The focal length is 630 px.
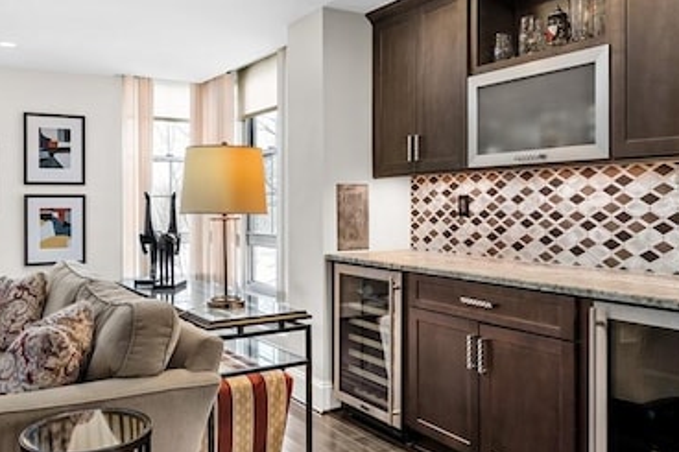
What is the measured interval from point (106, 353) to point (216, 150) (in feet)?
3.76

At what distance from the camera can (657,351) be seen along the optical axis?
2.31 meters

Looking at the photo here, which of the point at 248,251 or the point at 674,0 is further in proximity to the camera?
the point at 248,251

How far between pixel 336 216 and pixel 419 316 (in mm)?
941

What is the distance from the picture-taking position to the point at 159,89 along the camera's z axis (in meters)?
6.03

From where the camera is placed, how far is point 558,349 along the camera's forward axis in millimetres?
2549

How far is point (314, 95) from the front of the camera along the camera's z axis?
12.9 ft

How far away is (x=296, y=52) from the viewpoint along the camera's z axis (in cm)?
412

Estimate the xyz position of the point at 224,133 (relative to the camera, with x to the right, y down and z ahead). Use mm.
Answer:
(-1100, -876, 5834)

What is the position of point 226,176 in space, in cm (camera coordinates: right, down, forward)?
(-53, -23, 287)

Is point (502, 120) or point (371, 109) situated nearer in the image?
point (502, 120)

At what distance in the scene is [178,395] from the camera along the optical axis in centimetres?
208

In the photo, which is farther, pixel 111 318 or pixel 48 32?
pixel 48 32

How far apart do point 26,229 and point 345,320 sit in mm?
3227

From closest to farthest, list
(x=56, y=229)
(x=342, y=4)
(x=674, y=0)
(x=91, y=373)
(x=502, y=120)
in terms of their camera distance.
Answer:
(x=91, y=373) → (x=674, y=0) → (x=502, y=120) → (x=342, y=4) → (x=56, y=229)

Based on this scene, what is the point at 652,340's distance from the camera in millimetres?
2319

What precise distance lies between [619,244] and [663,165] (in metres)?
0.41

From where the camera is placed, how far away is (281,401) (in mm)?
2780

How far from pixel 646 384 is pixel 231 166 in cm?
187

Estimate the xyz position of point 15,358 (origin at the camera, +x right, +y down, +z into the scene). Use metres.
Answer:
(-1.11, 0.45, 2.07)

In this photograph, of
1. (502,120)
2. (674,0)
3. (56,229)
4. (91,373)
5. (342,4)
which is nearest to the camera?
(91,373)

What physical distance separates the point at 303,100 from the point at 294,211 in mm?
731

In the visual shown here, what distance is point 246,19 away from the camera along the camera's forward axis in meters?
4.04
